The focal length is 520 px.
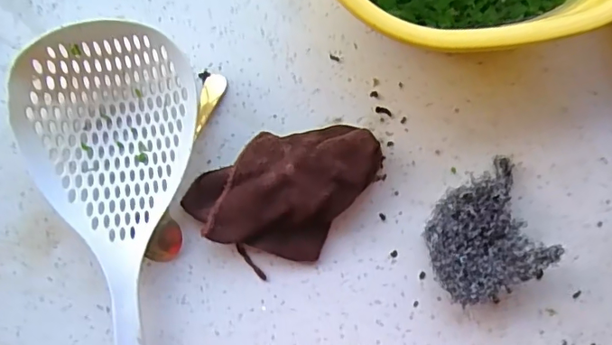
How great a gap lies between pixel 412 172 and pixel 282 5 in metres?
0.179

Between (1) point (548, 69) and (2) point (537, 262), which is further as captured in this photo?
(1) point (548, 69)

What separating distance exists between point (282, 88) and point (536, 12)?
207 millimetres

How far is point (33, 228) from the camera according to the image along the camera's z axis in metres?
0.423

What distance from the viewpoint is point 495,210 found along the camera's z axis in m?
0.386

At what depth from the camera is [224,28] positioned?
0.442 meters

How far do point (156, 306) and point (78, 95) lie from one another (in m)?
0.181

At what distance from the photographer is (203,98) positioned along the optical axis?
1.413ft

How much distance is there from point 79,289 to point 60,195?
78 mm

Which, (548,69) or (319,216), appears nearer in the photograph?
(319,216)

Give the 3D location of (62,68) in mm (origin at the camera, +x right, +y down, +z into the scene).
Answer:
(-191, -82, 410)

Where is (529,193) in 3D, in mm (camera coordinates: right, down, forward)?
(184, 18, 431)

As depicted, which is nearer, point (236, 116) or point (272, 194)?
point (272, 194)

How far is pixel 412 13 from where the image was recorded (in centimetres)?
39.8

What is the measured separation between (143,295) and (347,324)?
0.537 ft

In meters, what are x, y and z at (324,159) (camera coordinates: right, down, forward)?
(0.014, -0.010, 0.385)

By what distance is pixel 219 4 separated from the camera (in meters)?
0.443

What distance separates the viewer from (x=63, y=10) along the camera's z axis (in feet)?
1.446

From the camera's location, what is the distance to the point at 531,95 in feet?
1.450

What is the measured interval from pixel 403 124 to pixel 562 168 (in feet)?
0.457

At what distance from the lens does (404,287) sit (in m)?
0.420
